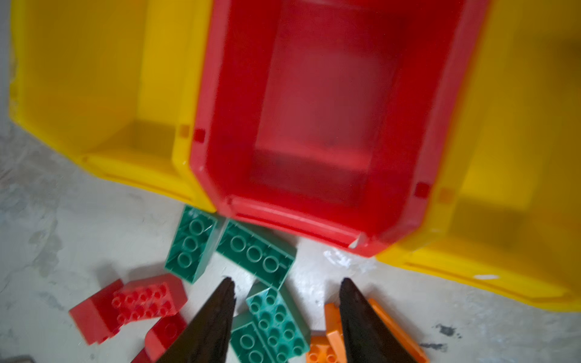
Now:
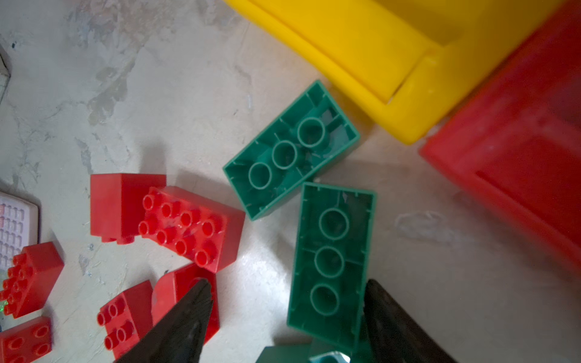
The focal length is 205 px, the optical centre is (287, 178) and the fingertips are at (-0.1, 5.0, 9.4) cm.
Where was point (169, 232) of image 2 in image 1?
[138, 310]
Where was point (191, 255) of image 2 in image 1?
[157, 314]
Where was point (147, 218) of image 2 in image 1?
[121, 311]
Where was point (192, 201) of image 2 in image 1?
[143, 284]
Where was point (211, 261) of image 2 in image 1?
[169, 309]
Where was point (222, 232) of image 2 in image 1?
[167, 291]
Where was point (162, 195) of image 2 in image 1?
[123, 293]
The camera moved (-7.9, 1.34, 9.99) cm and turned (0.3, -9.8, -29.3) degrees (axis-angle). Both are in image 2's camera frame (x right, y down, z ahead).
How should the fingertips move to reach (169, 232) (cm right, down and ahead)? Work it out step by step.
In image 1: (138, 310)
Lens distortion: small, but non-square pixels can throw off triangulation
Estimated depth ≈ 12.6 cm
Right of the camera ≈ -7.2 cm
Down from the camera ≈ 3.1 cm
From the fingertips = (right, down, depth) - fingertips = (-7.2, 3.1, 12.6) - (-0.1, 5.0, 9.4) = (-7.1, -1.9, 3.2) cm
Would closing now pinch that exact spot? no
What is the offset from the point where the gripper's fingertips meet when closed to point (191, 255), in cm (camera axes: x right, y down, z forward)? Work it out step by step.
In image 1: (157, 314)
Lens distortion: small, but non-square pixels can throw off triangulation
Estimated depth ≈ 12.3 cm
Right of the camera ≈ -5.7 cm
Down from the camera ≈ 4.3 cm
From the fingertips = (right, down, depth) - fingertips = (-5.7, 4.3, 12.3) - (-0.1, 5.0, 9.4) = (-5.6, -0.7, 2.9) cm
Would closing now pinch that exact spot? no
